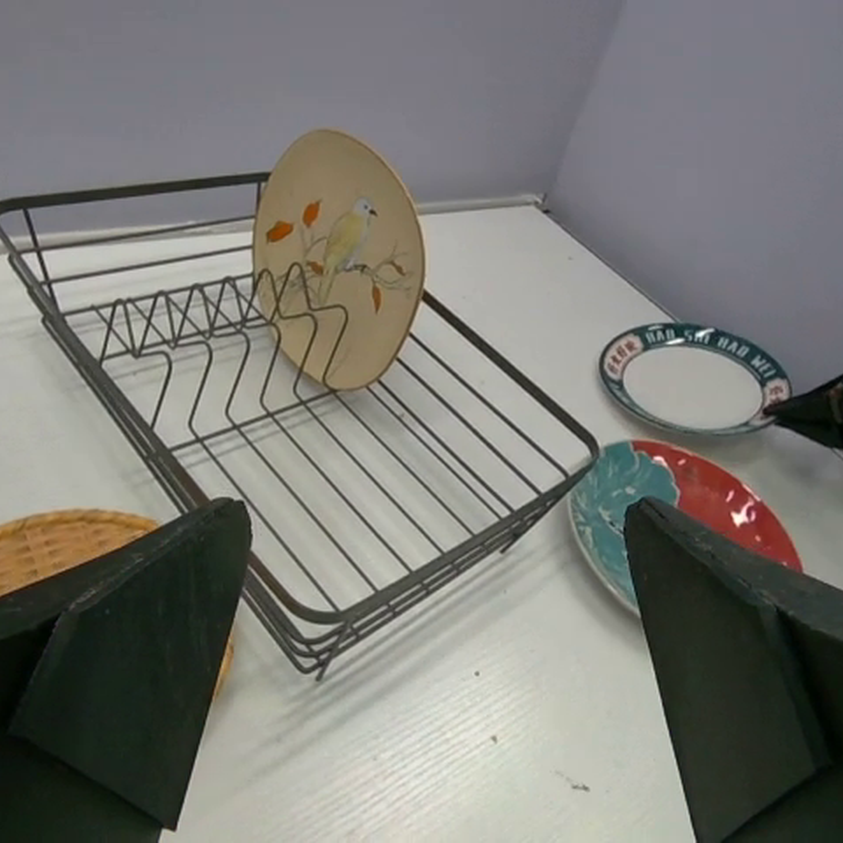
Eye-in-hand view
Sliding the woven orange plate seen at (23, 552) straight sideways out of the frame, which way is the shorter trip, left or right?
Left.
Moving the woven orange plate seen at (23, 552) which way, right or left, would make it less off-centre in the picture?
Right.
